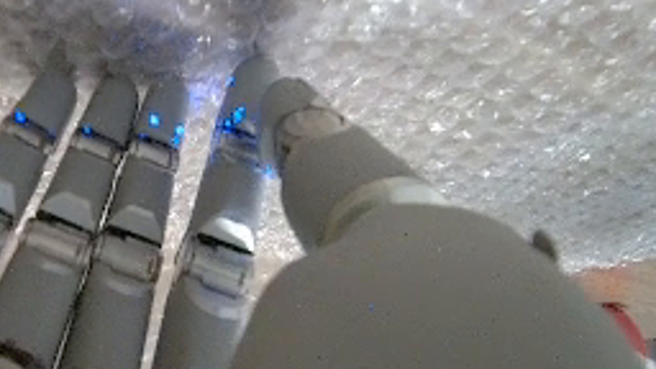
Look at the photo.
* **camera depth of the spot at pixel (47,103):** 114 mm
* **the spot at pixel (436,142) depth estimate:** 186 mm
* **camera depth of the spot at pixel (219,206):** 115 mm
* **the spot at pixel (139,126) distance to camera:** 125 mm
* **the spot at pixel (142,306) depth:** 102 mm
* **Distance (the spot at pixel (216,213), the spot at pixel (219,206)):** 2 mm
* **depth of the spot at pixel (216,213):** 114 mm
